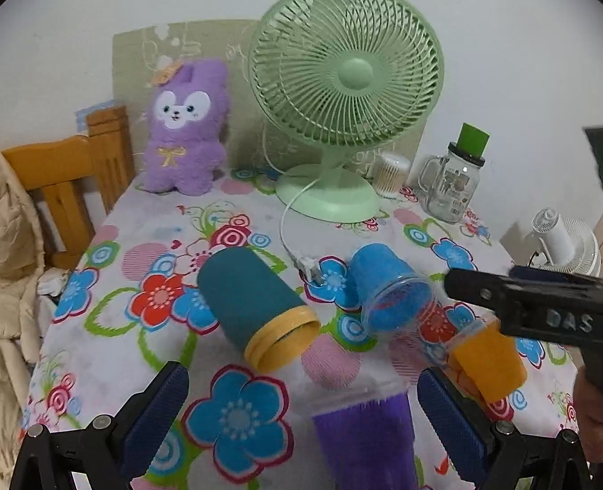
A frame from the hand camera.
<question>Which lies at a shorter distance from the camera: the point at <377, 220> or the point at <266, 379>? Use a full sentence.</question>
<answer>Between the point at <266, 379> and the point at <377, 220>, the nearer to the camera turns out to be the point at <266, 379>.</answer>
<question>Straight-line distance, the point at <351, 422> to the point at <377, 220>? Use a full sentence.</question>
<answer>From the point at <351, 422> to the point at <377, 220> it is 33.6cm.</answer>
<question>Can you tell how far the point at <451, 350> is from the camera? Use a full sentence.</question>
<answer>Along the camera's viewing axis, the point at <451, 350> is 22.7cm out.</answer>
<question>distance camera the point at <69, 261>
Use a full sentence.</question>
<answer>The point at <69, 261> is at a depth of 48.5cm.</answer>
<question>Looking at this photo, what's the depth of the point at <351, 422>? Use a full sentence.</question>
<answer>The camera sees the point at <351, 422> at a depth of 13.1cm.</answer>
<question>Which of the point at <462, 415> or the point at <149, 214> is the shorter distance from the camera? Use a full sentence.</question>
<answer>From the camera's viewpoint, the closer of the point at <462, 415> and the point at <149, 214> is the point at <462, 415>.</answer>
